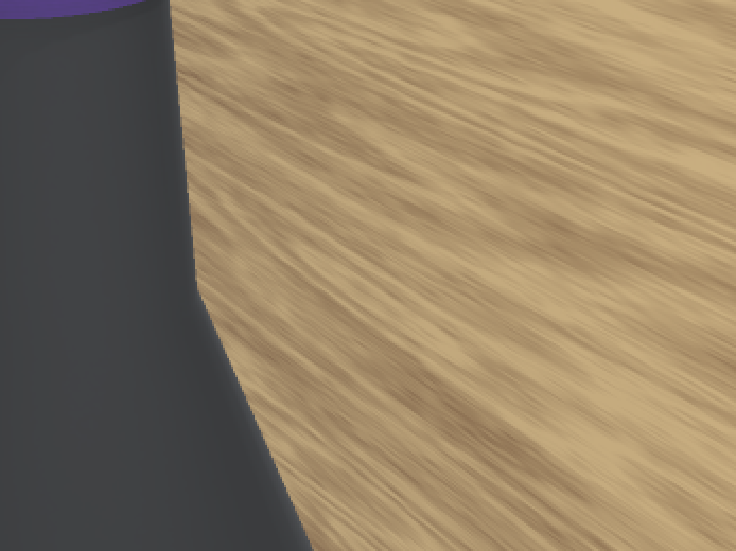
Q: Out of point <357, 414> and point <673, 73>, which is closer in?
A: point <673, 73>
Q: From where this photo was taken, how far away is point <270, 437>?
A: 40.0 centimeters or so.
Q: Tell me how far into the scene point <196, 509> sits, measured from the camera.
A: I'd say 22.2 centimeters.
